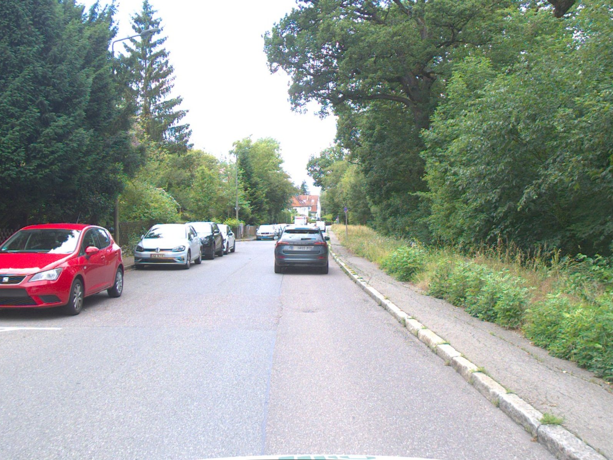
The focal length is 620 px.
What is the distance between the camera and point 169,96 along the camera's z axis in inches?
1953

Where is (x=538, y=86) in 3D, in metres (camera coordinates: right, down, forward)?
(5.75, -3.40, 15.45)

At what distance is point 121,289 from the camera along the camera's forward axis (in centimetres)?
1258

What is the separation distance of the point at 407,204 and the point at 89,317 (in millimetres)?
26041

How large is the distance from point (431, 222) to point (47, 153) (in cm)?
1885

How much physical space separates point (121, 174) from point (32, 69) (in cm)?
798

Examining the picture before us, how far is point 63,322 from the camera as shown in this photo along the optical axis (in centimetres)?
924

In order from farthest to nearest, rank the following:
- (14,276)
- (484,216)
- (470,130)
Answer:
1. (484,216)
2. (470,130)
3. (14,276)

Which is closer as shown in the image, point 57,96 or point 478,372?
point 478,372

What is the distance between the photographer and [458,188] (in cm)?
2198

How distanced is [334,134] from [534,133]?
40259 mm

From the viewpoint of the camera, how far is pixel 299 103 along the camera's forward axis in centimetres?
3614

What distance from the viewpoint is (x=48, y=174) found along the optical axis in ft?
47.0

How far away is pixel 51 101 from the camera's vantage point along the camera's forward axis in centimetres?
1416

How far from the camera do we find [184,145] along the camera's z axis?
47129 mm

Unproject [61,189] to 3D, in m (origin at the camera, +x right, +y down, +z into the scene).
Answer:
(-6.82, -1.07, 17.10)

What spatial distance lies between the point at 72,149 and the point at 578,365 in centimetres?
1169

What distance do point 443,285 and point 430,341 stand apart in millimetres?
4813

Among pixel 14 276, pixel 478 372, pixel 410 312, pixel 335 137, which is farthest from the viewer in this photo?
pixel 335 137

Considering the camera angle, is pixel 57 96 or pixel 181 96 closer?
pixel 57 96

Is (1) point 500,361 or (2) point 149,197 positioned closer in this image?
(1) point 500,361

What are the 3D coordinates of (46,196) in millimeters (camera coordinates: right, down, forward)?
(-6694, -822, 15823)

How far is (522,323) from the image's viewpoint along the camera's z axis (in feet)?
29.3
